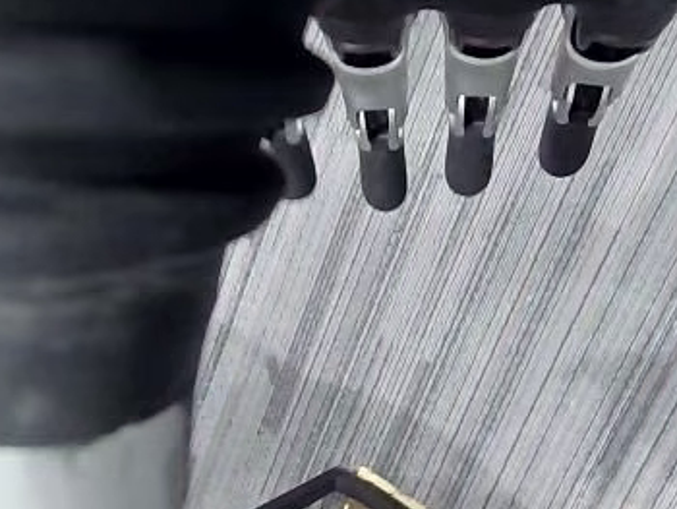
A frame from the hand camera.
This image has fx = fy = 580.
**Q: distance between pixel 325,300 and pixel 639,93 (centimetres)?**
41.0 cm

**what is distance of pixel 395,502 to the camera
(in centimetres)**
65.0 cm

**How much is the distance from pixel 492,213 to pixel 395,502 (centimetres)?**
34.2 cm

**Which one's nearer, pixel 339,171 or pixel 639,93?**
pixel 639,93

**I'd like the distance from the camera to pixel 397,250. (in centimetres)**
68.1 cm

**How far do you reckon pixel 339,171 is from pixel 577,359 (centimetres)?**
35.3 cm

